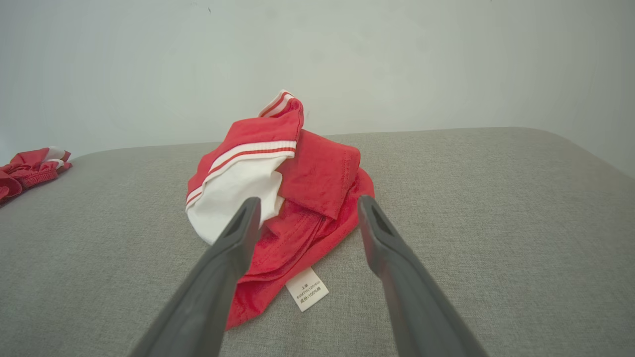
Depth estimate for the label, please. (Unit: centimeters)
19.3 centimeters
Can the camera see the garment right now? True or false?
true
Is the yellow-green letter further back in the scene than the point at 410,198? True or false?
no yellow-green letter visible
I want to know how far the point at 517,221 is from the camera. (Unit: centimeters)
22.3 centimeters
